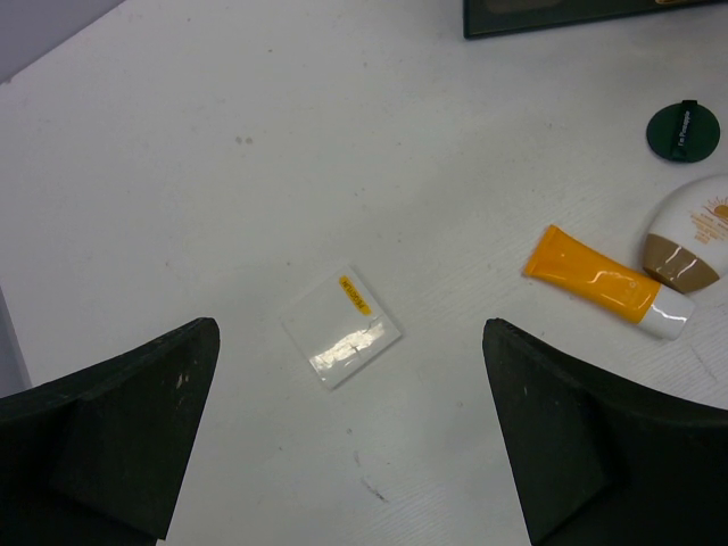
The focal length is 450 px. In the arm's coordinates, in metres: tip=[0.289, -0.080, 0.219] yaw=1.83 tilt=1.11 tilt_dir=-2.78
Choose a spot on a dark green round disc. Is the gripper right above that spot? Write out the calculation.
Dark green round disc: pixel (684, 131)
Spot straight below the gripper: (413, 357)
Gap right in the image ≈ 0.218 m
Gap up in the image ≈ 0.171 m
Image right, in the arm's axes = (cos(yaw), sin(yaw)) = (cos(1.83), sin(1.83)) = (-0.256, 0.967)
Image up, in the arm's axes = (-sin(yaw), cos(yaw)) = (-0.967, -0.256)
Move = gap right · image right + gap up · image up = 0.218 · (-0.256, 0.967) + 0.171 · (-0.967, -0.256) = (-0.221, 0.167) m
Goal = tip + move = (0.289, -0.080) + (-0.221, 0.167) = (0.068, 0.087) m
Distance to move = √((-0.221)² + 0.167²) = 0.277 m
Lined up (within 0.02 m)? 0.277 ≥ 0.02, so no
